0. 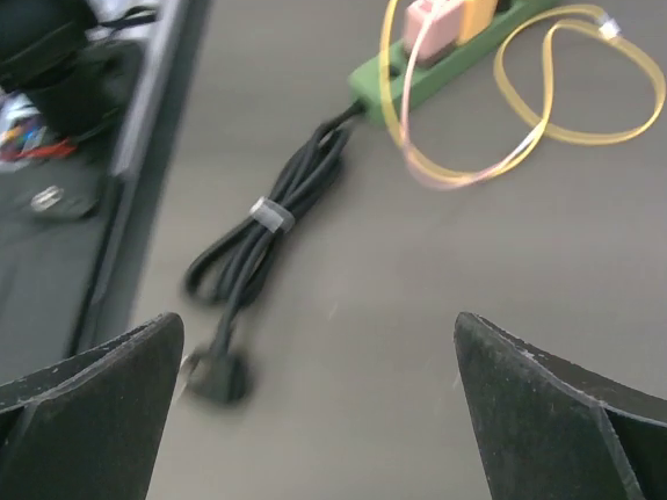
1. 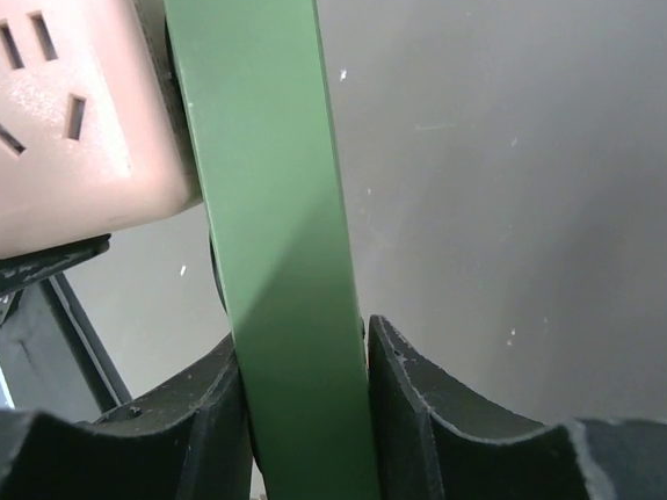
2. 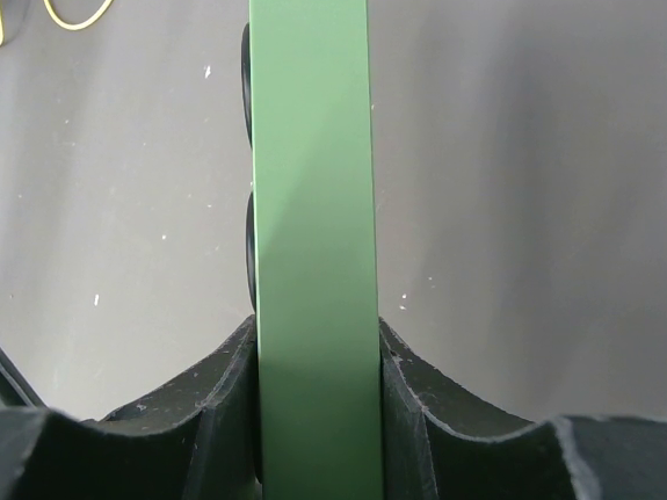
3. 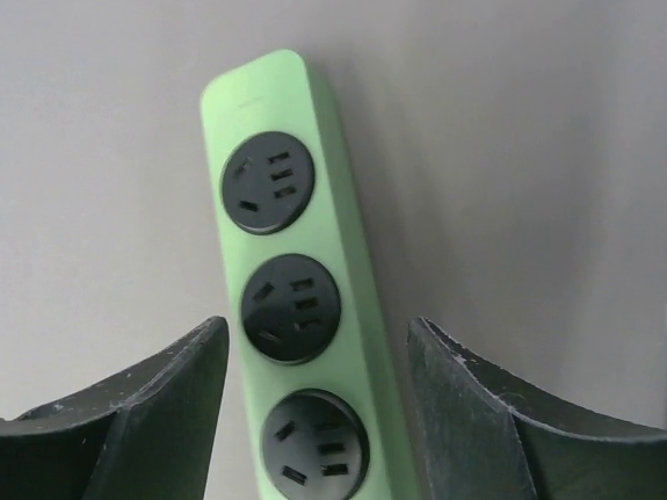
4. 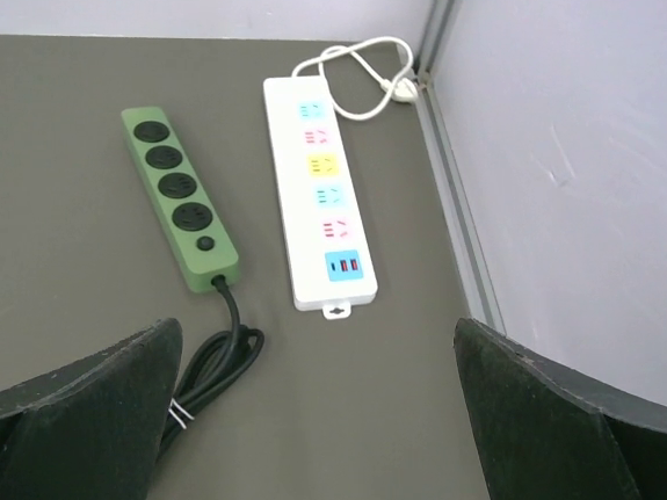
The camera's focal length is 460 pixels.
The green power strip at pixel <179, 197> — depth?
In this image, the depth of the green power strip at pixel <179, 197> is roughly 43.6 cm.
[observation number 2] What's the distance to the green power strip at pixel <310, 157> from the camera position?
As far as I can tell, the green power strip at pixel <310, 157> is 10.8 cm from the camera.
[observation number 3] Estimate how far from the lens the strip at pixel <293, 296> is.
The strip at pixel <293, 296> is at a depth of 15.0 cm.
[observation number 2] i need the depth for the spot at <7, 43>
The spot at <7, 43> lies at roughly 40.4 cm from the camera.
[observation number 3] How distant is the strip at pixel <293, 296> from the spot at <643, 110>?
From the spot at <643, 110> to the strip at pixel <293, 296> it is 12.4 cm.
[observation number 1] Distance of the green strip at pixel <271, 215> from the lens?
The image puts the green strip at pixel <271, 215> at a depth of 9.4 cm.
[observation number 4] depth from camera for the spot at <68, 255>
Measured from the camera, the spot at <68, 255> is 44.5 cm away.
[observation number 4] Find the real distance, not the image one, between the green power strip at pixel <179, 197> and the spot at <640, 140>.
The 3D distance between the green power strip at pixel <179, 197> and the spot at <640, 140> comes to 38.0 cm.
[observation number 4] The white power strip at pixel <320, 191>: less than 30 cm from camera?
nope
